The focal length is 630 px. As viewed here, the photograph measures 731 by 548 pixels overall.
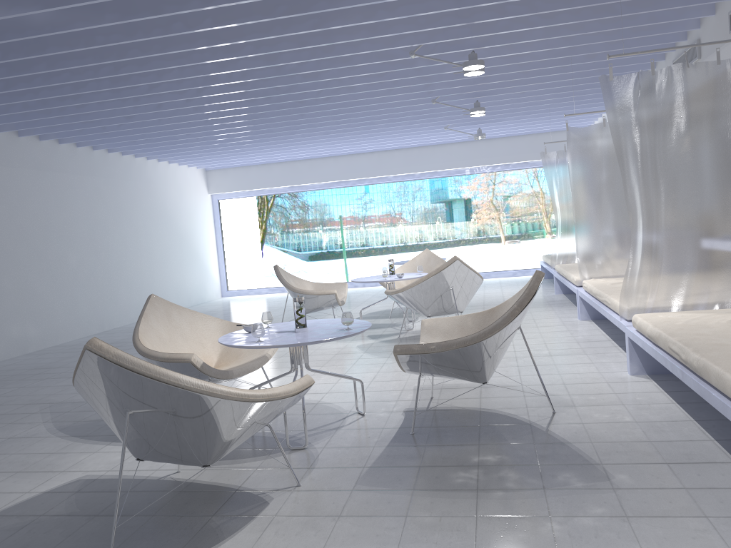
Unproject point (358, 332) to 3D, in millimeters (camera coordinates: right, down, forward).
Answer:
(-38, 293, 3191)

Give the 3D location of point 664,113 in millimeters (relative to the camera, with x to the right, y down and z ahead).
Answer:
(1815, -976, 3837)

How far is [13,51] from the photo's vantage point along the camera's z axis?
175 inches

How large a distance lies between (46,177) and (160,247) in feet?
8.89

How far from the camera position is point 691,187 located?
12.6 ft

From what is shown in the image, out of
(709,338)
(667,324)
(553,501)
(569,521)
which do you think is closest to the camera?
(569,521)

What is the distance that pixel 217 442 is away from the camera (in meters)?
2.31

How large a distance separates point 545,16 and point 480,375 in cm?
302

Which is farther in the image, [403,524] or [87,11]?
[87,11]

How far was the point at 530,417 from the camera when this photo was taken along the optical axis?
330 cm

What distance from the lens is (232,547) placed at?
216 centimetres

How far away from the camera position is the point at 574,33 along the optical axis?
5052mm

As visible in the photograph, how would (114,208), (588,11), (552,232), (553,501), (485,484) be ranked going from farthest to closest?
(552,232)
(114,208)
(588,11)
(485,484)
(553,501)

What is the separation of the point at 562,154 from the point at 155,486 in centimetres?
686

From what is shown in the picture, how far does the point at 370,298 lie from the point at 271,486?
711 centimetres

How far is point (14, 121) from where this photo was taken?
6449 millimetres

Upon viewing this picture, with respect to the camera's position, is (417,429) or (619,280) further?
(619,280)

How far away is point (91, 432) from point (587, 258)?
4.57m

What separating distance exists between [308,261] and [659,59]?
8704mm

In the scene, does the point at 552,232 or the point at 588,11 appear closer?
the point at 588,11

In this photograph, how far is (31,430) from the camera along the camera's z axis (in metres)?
3.88

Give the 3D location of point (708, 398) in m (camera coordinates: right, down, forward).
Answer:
(1.35, 0.49, 2.49)

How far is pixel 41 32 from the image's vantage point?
158 inches
